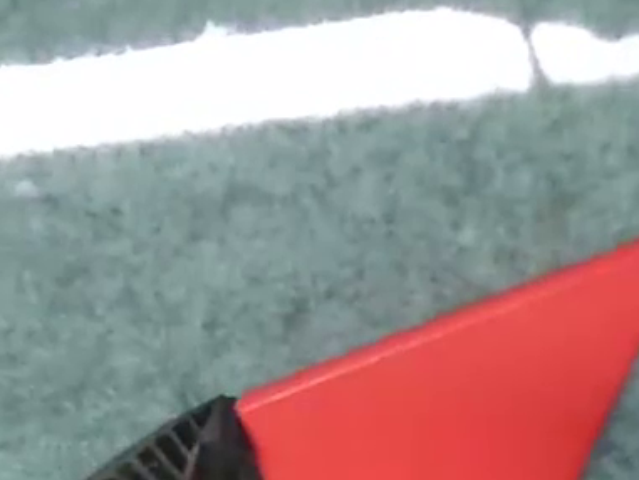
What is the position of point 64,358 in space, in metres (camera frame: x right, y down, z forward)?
(-0.042, 0.019, 0.121)

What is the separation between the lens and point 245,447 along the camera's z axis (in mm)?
112

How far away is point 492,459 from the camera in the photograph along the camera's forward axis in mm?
105

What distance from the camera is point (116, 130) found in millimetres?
119

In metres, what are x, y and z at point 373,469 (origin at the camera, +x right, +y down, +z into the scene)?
(0.008, 0.032, 0.106)

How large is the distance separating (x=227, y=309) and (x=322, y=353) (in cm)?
1.7

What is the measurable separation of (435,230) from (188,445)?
4.9 cm

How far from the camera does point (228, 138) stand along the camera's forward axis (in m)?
0.117

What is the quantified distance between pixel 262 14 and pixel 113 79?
2.5cm

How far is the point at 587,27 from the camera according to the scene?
0.366 feet

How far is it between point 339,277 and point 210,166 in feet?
0.087

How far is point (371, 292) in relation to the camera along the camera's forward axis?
4.57 inches

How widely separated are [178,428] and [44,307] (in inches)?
1.28

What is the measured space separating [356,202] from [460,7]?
0.032m

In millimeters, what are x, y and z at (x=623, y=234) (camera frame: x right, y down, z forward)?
(44, -1, 112)

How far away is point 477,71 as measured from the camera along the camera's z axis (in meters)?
0.113

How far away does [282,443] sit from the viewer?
10.7cm

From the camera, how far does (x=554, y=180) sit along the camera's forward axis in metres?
0.113
